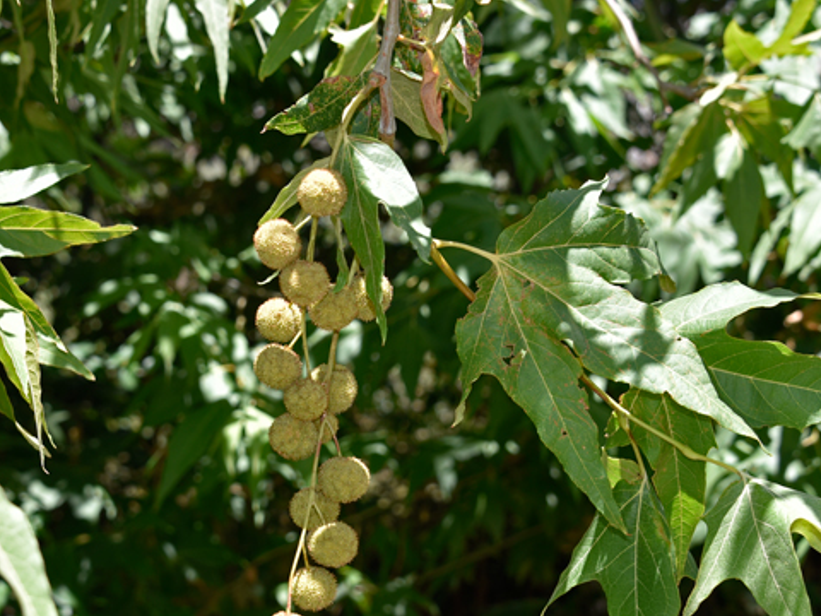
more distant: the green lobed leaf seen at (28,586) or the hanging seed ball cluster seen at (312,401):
The hanging seed ball cluster.
